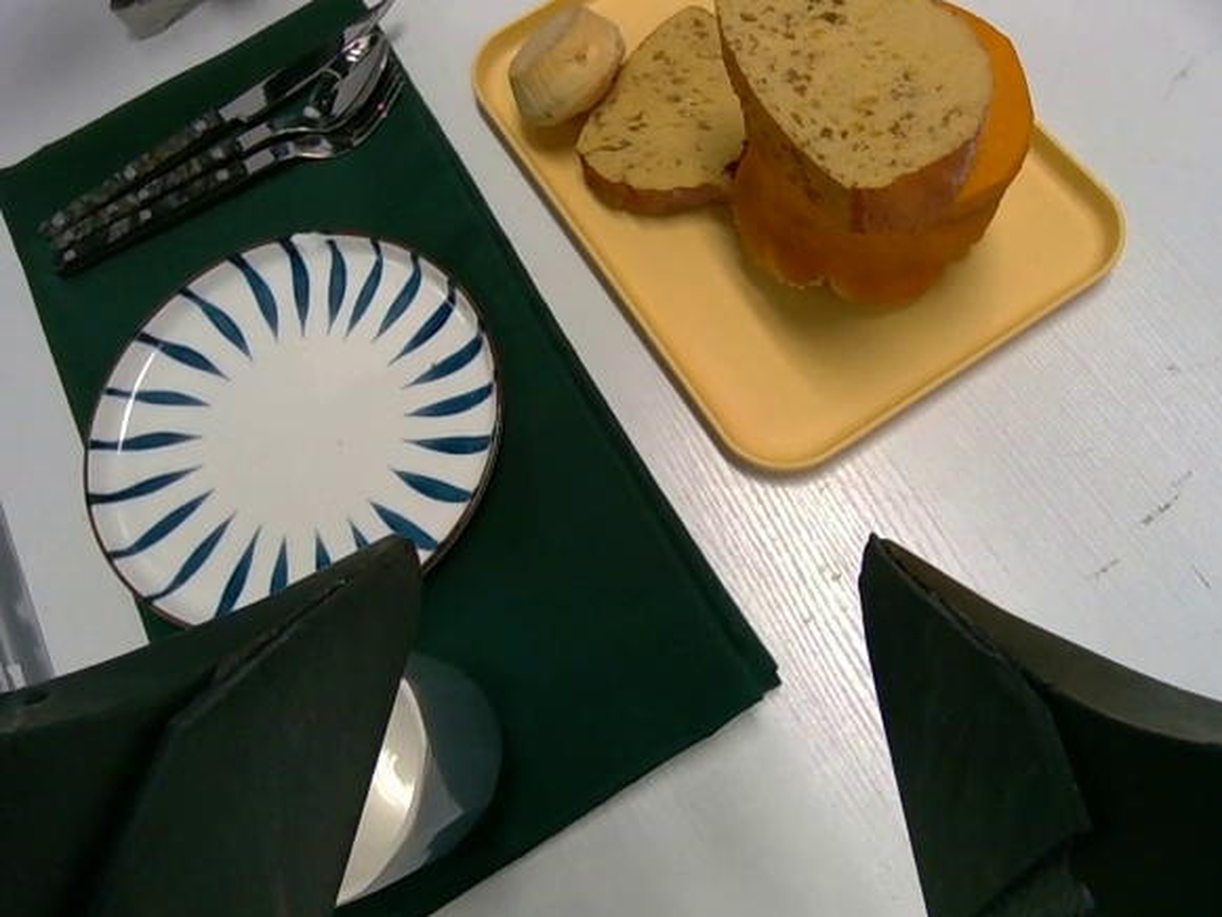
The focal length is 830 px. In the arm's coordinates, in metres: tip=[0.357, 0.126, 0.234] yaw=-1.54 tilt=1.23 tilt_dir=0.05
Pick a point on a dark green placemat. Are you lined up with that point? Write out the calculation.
Dark green placemat: at (573, 600)
Spot straight below the gripper: (696, 671)
Offset right in the image ≈ -0.053 m
Offset up in the image ≈ 0.031 m
Image right, in the arm's axes = (cos(yaw), sin(yaw)) = (cos(-1.54), sin(-1.54)) = (0.031, -1.000)
Image up, in the arm's axes = (-sin(yaw), cos(yaw)) = (1.000, 0.031)
Move = offset right * image right + offset up * image up = -0.053 * (0.031, -1.000) + 0.031 * (1.000, 0.031) = (0.029, 0.054) m
New position = tip + move = (0.357, 0.126) + (0.029, 0.054) = (0.386, 0.180) m
Length of the move = sqrt(0.029^2 + 0.054^2) = 0.061 m
Lined up (within 0.02 m)? 0.061 >= 0.02, so no
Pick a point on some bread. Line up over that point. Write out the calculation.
Bread: at (661, 144)
Spot straight below the gripper: (696, 671)
Offset right in the image ≈ -0.015 m
Offset up in the image ≈ 0.255 m
Image right, in the arm's axes = (cos(yaw), sin(yaw)) = (cos(-1.54), sin(-1.54)) = (0.031, -1.000)
Image up, in the arm's axes = (-sin(yaw), cos(yaw)) = (1.000, 0.031)
Move = offset right * image right + offset up * image up = -0.015 * (0.031, -1.000) + 0.255 * (1.000, 0.031) = (0.255, 0.023) m
New position = tip + move = (0.357, 0.126) + (0.255, 0.023) = (0.612, 0.149) m
Length of the move = sqrt(0.255^2 + 0.023^2) = 0.256 m
Already lined up (within 0.02 m)? 0.256 >= 0.02, so no
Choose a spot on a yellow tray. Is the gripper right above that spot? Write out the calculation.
Yellow tray: at (791, 375)
Spot straight below the gripper: (696, 671)
Offset right in the image ≈ 0.045 m
Offset up in the image ≈ 0.138 m
Image right, in the arm's axes = (cos(yaw), sin(yaw)) = (cos(-1.54), sin(-1.54)) = (0.031, -1.000)
Image up, in the arm's axes = (-sin(yaw), cos(yaw)) = (1.000, 0.031)
Move = offset right * image right + offset up * image up = 0.045 * (0.031, -1.000) + 0.138 * (1.000, 0.031) = (0.139, -0.041) m
New position = tip + move = (0.357, 0.126) + (0.139, -0.041) = (0.496, 0.085) m
Length of the move = sqrt(0.139^2 + (-0.041)^2) = 0.145 m
Lined up (within 0.02 m)? 0.145 >= 0.02, so no
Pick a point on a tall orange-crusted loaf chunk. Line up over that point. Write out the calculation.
Tall orange-crusted loaf chunk: at (796, 242)
Spot straight below the gripper: (696, 671)
Offset right in the image ≈ 0.047 m
Offset up in the image ≈ 0.182 m
Image right, in the arm's axes = (cos(yaw), sin(yaw)) = (cos(-1.54), sin(-1.54)) = (0.031, -1.000)
Image up, in the arm's axes = (-sin(yaw), cos(yaw)) = (1.000, 0.031)
Move = offset right * image right + offset up * image up = 0.047 * (0.031, -1.000) + 0.182 * (1.000, 0.031) = (0.183, -0.041) m
New position = tip + move = (0.357, 0.126) + (0.183, -0.041) = (0.540, 0.085) m
Length of the move = sqrt(0.183^2 + (-0.041)^2) = 0.188 m
Already lined up (within 0.02 m)? 0.188 >= 0.02, so no
